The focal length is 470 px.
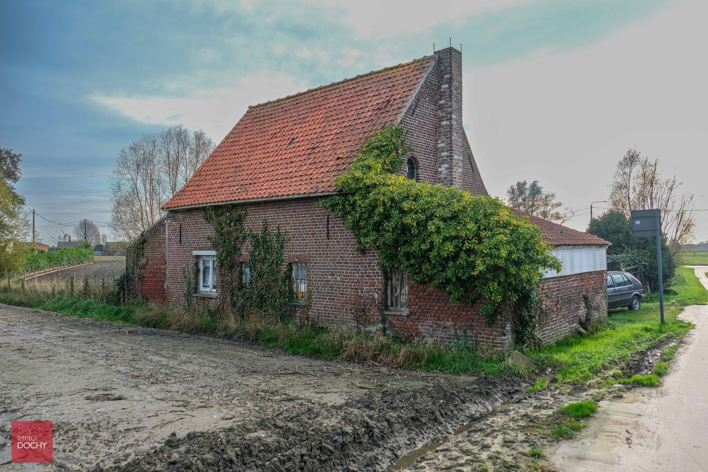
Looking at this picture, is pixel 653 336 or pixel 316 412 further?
pixel 653 336

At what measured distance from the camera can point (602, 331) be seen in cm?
1282

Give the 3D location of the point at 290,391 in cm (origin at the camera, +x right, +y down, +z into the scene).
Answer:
(-104, 255, 762)

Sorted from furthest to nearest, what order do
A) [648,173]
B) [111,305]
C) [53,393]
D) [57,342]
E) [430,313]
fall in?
[648,173], [111,305], [57,342], [430,313], [53,393]

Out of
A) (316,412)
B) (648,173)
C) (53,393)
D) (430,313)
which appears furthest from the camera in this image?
(648,173)

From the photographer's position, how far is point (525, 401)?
24.6 feet

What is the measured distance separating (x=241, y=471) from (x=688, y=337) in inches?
507

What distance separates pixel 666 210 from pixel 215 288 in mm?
28981

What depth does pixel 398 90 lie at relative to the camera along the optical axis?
1370 centimetres

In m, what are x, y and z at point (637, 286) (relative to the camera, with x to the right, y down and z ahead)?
(10.96, 1.97, 18.05)

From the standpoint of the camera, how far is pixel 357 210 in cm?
1083

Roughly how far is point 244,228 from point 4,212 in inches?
823

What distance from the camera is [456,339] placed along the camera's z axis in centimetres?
982

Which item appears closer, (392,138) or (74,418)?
(74,418)

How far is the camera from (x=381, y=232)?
10.5 meters

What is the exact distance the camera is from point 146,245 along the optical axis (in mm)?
17484

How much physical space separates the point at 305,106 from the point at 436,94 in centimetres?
521

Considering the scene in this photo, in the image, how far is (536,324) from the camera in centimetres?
1033

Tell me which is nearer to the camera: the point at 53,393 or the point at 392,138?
the point at 53,393

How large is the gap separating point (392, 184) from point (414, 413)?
541 cm

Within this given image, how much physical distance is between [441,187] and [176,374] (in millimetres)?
6584

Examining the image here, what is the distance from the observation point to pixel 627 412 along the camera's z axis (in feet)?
22.5

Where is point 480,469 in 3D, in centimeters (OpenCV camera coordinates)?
(137, 254, 507)
